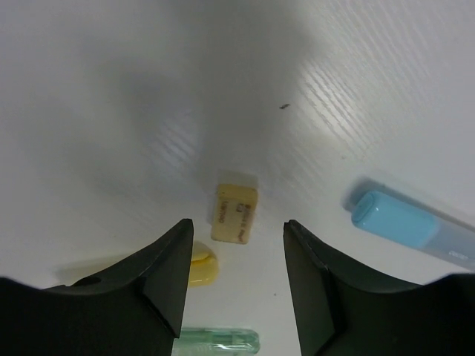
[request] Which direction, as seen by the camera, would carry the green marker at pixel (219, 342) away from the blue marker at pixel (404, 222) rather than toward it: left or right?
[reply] Left.
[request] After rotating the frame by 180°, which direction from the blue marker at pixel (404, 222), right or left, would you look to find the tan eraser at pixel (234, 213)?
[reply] Right.
